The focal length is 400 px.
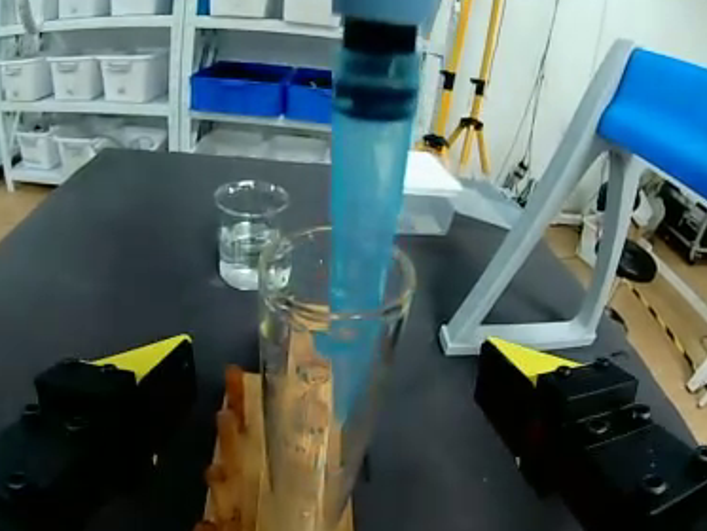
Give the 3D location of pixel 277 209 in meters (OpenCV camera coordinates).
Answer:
(-0.062, -0.045, 0.321)

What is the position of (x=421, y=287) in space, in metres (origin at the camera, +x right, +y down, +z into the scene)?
(0.069, 0.023, 0.402)

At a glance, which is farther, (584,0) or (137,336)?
(584,0)

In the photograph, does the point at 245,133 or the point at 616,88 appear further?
the point at 245,133

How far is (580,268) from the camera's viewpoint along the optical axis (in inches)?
78.98

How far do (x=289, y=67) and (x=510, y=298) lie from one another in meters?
1.967

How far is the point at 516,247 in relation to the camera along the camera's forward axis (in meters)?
0.274

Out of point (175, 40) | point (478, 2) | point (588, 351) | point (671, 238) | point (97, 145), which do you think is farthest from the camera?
point (671, 238)

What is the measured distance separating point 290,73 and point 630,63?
6.187 ft

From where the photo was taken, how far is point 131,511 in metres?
0.173

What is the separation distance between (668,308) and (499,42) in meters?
1.865

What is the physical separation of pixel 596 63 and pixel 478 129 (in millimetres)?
1252

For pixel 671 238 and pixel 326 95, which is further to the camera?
pixel 671 238

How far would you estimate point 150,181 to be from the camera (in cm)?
50.2

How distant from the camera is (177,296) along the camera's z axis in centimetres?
33.2

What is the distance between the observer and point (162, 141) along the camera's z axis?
1.760 meters

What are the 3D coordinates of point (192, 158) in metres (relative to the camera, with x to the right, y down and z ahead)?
(-0.258, -0.165, 0.585)

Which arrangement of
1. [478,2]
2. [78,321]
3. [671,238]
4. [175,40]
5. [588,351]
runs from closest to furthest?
1. [78,321]
2. [588,351]
3. [175,40]
4. [478,2]
5. [671,238]

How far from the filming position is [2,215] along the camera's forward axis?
151.0 cm

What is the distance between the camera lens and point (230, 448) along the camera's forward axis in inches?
8.31

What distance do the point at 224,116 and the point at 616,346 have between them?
64.91 inches

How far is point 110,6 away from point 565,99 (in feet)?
9.084

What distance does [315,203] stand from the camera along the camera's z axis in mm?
518
